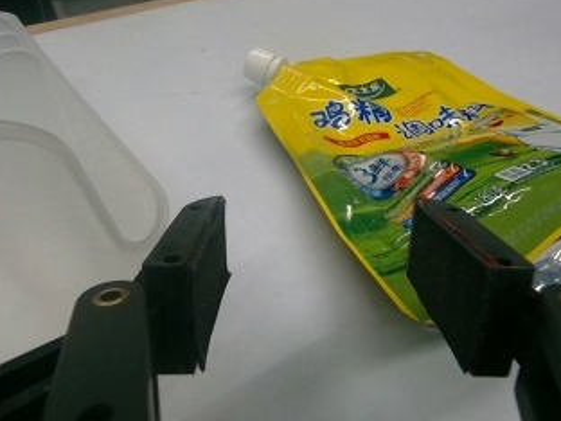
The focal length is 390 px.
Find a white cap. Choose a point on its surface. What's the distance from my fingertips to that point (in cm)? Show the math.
Where the fingertips would meet: pixel (314, 231), depth ≈ 11.4 cm
White cap: pixel (263, 63), depth ≈ 23.3 cm
Forward = object depth - fingertip depth = 23.3 - 11.4 = 11.9 cm
Right of the fingertips ≈ -2.0 cm
Down from the fingertips ≈ -9.2 cm
Straight-line distance = √(forward² + right² + down²) = √(11.9² + (-2.0)² + (-9.2)²) = 15.2 cm
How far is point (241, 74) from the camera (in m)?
0.273
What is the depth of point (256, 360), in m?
0.124
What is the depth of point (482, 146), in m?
0.157
